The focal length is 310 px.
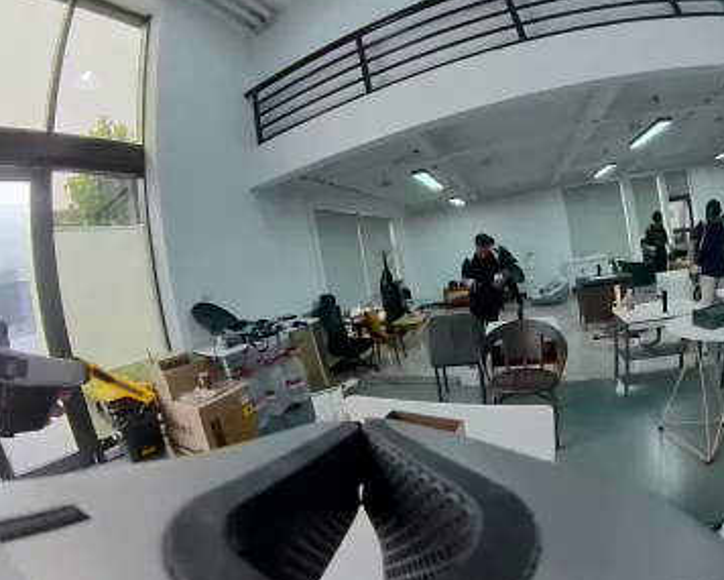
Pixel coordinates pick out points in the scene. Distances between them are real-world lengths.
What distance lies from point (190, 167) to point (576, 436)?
4.039 meters

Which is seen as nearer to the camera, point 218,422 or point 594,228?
point 218,422

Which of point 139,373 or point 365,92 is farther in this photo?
point 365,92

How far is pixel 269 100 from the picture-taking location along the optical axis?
343.8cm

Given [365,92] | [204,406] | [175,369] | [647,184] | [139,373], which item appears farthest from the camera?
[647,184]

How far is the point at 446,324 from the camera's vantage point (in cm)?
203.4

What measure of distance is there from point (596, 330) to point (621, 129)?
9.327ft

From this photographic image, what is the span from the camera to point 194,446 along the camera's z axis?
2.099 meters

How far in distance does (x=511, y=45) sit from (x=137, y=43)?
13.062 feet

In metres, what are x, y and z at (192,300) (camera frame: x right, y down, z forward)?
(-1.654, 0.110, 2.796)

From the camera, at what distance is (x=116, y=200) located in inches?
99.48

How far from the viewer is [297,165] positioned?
3.106 meters

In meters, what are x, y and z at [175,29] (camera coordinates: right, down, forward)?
(-2.170, -2.959, 2.545)

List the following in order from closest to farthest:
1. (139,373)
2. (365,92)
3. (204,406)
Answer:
(204,406) → (139,373) → (365,92)

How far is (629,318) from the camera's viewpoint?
1943 mm

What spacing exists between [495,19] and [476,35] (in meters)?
0.254

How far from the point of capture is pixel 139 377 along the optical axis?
252.9 centimetres

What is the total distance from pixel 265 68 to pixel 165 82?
4.635ft

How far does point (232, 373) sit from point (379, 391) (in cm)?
158.6

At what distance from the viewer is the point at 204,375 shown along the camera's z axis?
230.2 cm

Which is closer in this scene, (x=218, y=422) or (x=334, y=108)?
(x=218, y=422)

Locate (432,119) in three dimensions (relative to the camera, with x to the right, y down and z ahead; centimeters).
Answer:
(59.8, -146.0, 237.2)

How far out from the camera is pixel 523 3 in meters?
1.944
